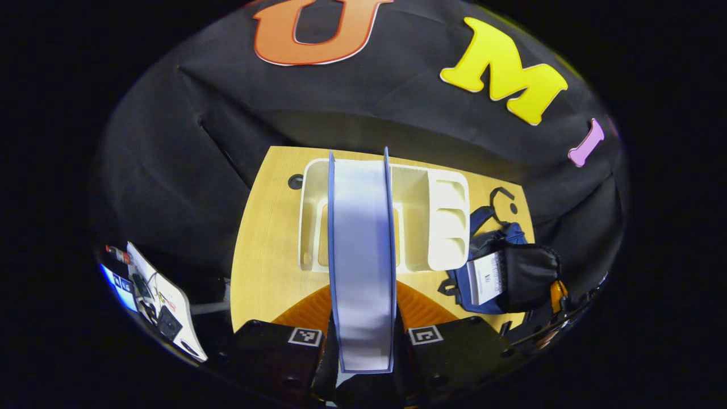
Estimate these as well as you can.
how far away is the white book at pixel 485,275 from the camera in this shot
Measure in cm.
39.4 cm.

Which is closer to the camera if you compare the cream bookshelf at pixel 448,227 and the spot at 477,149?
The cream bookshelf at pixel 448,227.

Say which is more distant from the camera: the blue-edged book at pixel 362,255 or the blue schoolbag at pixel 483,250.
The blue schoolbag.

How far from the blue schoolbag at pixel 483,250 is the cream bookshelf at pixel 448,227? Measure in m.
0.214 m.

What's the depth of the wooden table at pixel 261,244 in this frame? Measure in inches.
16.1 in.

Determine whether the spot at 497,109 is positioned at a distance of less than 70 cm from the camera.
Yes.

